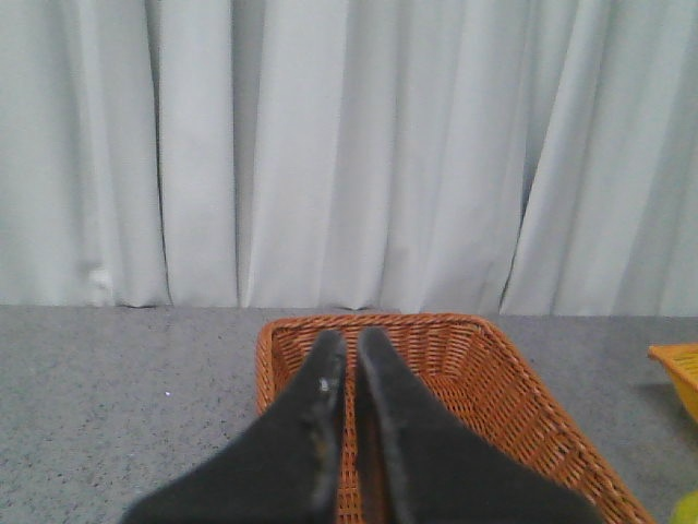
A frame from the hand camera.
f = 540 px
In this picture, how far from the camera is the spot at column 660, row 108?
Approx. 65.1 centimeters.
Figure out whether the spot at column 629, row 486 or the spot at column 121, row 333 is nearer the camera.
The spot at column 629, row 486.
Would the spot at column 298, row 396 be more than 10 centimeters from the camera in this shot? (yes/no)
No.
